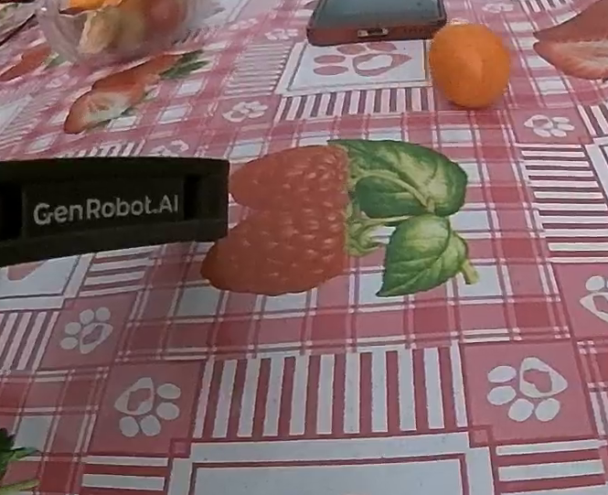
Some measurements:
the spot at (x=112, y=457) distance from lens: 13.3 cm
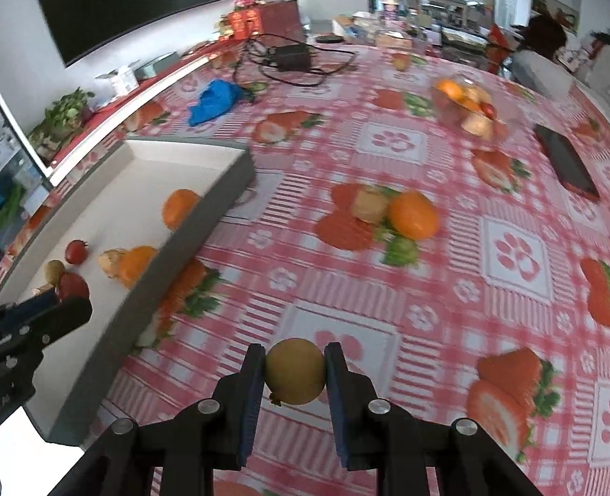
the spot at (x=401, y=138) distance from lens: 29.3 cm
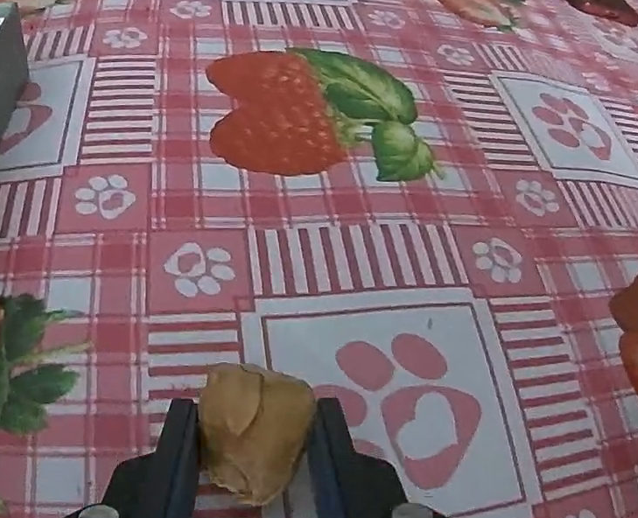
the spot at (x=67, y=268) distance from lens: 14.2 cm
